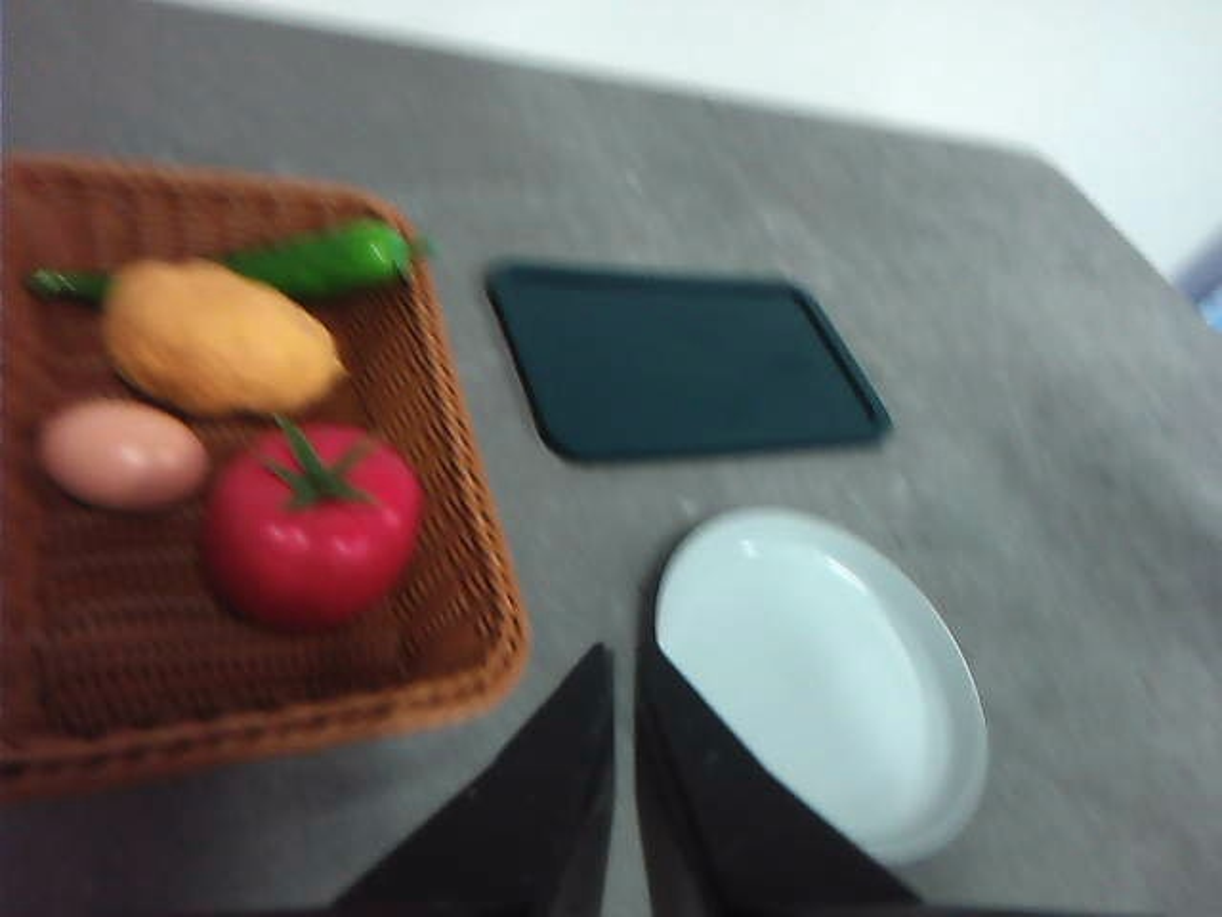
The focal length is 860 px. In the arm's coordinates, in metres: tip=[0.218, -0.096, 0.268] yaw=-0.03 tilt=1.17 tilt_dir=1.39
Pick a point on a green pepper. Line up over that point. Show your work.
Green pepper: pixel (327, 256)
Going straight down, the gripper lands: below the picture
Gap right in the picture ≈ -0.096 m
Gap up in the picture ≈ 0.298 m
Picture right, in the arm's axes = (cos(yaw), sin(yaw)) = (cos(-0.03), sin(-0.03)) = (1.000, -0.030)
Picture up, in the arm's axes = (-sin(yaw), cos(yaw)) = (0.030, 1.000)
Move = gap right · picture right + gap up · picture up = -0.096 · (1.000, -0.030) + 0.298 · (0.030, 1.000) = (-0.087, 0.301) m
Target = tip + move = (0.218, -0.096) + (-0.087, 0.301) = (0.131, 0.205) m
Distance to move = √((-0.087)² + 0.301²) = 0.313 m
Lined up before moving (within 0.02 m)? 0.313 ≥ 0.02, so no
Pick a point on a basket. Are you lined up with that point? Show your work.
Basket: pixel (461, 650)
Going straight down, the gripper lands: below the picture
Gap right in the picture ≈ 0.000 m
Gap up in the picture ≈ 0.122 m
Picture right, in the arm's axes = (cos(yaw), sin(yaw)) = (cos(-0.03), sin(-0.03)) = (1.000, -0.030)
Picture up, in the arm's axes = (-sin(yaw), cos(yaw)) = (0.030, 1.000)
Move = gap right · picture right + gap up · picture up = 0.000 · (1.000, -0.030) + 0.122 · (0.030, 1.000) = (0.004, 0.122) m
Target = tip + move = (0.218, -0.096) + (0.004, 0.122) = (0.222, 0.026) m
Distance to move = √(0.004² + 0.122²) = 0.122 m
Lined up (within 0.02 m)? 0.122 ≥ 0.02, so no
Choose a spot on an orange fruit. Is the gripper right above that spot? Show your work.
Orange fruit: pixel (212, 339)
Going straight down, the gripper lands: below the picture
Gap right in the picture ≈ -0.125 m
Gap up in the picture ≈ 0.224 m
Picture right, in the arm's axes = (cos(yaw), sin(yaw)) = (cos(-0.03), sin(-0.03)) = (1.000, -0.030)
Picture up, in the arm's axes = (-sin(yaw), cos(yaw)) = (0.030, 1.000)
Move = gap right · picture right + gap up · picture up = -0.125 · (1.000, -0.030) + 0.224 · (0.030, 1.000) = (-0.118, 0.228) m
Target = tip + move = (0.218, -0.096) + (-0.118, 0.228) = (0.100, 0.132) m
Distance to move = √((-0.118)² + 0.228²) = 0.257 m
Lined up (within 0.02 m)? 0.257 ≥ 0.02, so no
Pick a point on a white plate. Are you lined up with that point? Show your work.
White plate: pixel (842, 671)
Going straight down, the gripper lands: below the picture
Gap right in the picture ≈ 0.209 m
Gap up in the picture ≈ 0.183 m
Picture right, in the arm's axes = (cos(yaw), sin(yaw)) = (cos(-0.03), sin(-0.03)) = (1.000, -0.030)
Picture up, in the arm's axes = (-sin(yaw), cos(yaw)) = (0.030, 1.000)
Move = gap right · picture right + gap up · picture up = 0.209 · (1.000, -0.030) + 0.183 · (0.030, 1.000) = (0.214, 0.177) m
Target = tip + move = (0.218, -0.096) + (0.214, 0.177) = (0.432, 0.081) m
Distance to move = √(0.214² + 0.177²) = 0.278 m
Lined up (within 0.02 m)? 0.278 ≥ 0.02, so no
